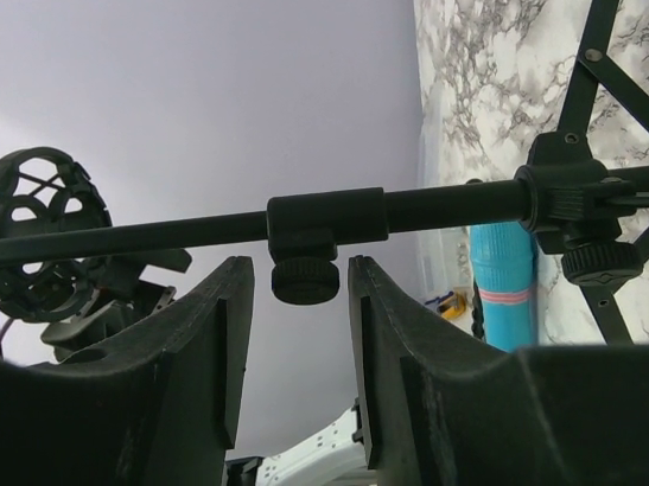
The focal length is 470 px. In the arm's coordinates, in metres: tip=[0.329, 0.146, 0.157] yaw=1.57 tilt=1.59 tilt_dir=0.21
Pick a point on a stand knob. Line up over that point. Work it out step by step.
Stand knob: at (603, 263)
Where the gripper would land: (308, 265)
Offset right in the picture ≈ 0.000 m
Offset up in the picture ≈ 0.004 m
Picture right, in the arm's axes = (cos(yaw), sin(yaw)) = (cos(1.57), sin(1.57)) = (0.001, 1.000)
Picture up, in the arm's axes = (-sin(yaw), cos(yaw)) = (-1.000, 0.001)
Move = offset right × picture right + offset up × picture up = 0.000 × (0.001, 1.000) + 0.004 × (-1.000, 0.001) = (-0.004, 0.000) m
New position = tip + move = (0.329, 0.146) + (-0.004, 0.000) = (0.325, 0.146) m
Distance to move = √((-0.004)² + 0.000²) = 0.004 m
Lined up before the move (within 0.02 m)? 0.004 < 0.02, so yes
